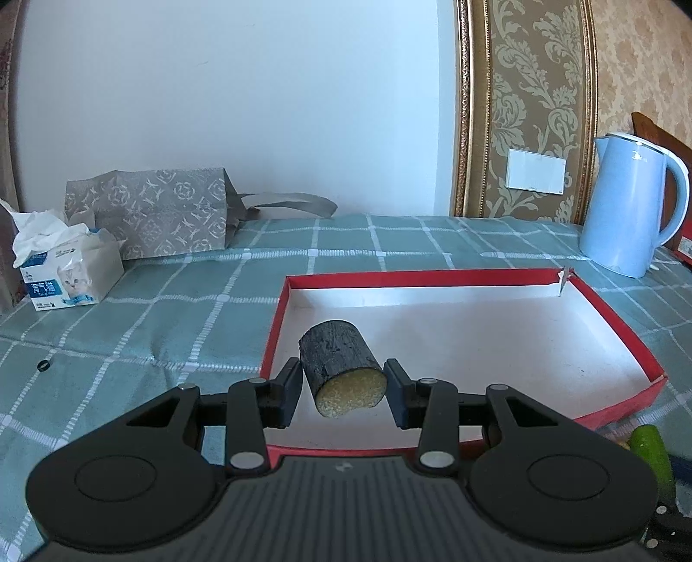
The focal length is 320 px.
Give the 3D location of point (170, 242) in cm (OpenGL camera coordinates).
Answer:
(-24.7, 6.5, -41.1)

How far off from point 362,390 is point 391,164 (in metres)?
0.67

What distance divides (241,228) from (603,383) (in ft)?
1.76

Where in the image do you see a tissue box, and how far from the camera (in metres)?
(70, 275), 0.287 metres

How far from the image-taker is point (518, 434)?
64 mm

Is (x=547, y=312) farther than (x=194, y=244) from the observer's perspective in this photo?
No

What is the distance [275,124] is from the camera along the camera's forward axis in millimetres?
640

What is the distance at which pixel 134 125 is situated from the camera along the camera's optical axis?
1.953ft

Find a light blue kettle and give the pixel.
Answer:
[629,203]

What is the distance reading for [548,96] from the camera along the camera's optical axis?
0.53m

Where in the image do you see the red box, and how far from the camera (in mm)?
(613, 317), 234 mm

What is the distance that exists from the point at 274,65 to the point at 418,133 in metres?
0.36

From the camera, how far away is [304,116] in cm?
63.7

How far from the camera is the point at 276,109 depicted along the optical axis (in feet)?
2.05

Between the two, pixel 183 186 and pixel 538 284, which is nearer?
pixel 538 284

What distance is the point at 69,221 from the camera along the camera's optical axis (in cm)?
32.3

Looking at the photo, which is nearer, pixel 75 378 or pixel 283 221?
pixel 75 378

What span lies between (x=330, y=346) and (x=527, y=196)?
0.71 meters

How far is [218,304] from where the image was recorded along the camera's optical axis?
0.32 m

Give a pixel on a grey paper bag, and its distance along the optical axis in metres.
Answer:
(150, 217), 0.405 metres

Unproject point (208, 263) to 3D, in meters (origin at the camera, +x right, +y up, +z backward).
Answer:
(-0.180, 0.032, -0.406)
